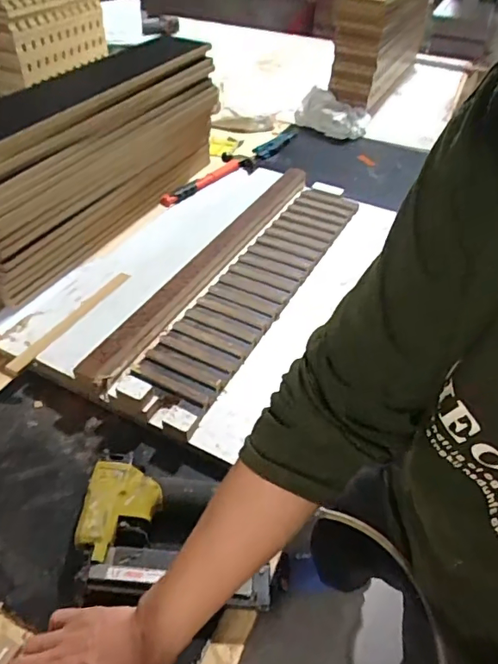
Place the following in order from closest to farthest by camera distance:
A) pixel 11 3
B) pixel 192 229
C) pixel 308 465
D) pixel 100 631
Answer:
pixel 308 465 < pixel 100 631 < pixel 192 229 < pixel 11 3

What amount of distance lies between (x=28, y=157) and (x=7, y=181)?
4.5cm

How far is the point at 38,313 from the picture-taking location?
0.73 meters

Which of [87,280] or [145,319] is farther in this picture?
[87,280]

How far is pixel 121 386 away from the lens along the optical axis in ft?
1.93

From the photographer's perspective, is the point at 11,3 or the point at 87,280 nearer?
the point at 87,280

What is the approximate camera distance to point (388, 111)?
1366 millimetres

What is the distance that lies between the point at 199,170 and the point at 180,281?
0.47 metres

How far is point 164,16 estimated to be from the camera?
2.03m

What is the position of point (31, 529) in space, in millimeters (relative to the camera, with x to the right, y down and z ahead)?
(-225, 204, 520)

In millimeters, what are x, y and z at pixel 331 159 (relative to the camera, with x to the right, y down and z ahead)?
(189, -395, 1154)

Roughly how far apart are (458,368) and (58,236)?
684 mm

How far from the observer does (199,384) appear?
629mm

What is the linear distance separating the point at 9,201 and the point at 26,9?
765 millimetres

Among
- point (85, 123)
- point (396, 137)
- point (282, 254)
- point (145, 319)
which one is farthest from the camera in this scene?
point (396, 137)

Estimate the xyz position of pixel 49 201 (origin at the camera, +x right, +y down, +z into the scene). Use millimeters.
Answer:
(-297, -194, 747)

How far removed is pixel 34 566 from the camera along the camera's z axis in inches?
19.78

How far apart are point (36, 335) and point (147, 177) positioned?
40.9 centimetres

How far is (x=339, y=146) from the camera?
4.026ft

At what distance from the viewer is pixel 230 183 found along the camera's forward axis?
1.05m

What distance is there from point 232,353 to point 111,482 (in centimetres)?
23.1

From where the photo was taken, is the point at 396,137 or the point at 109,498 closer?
the point at 109,498

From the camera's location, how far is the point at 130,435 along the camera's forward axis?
1.992 feet
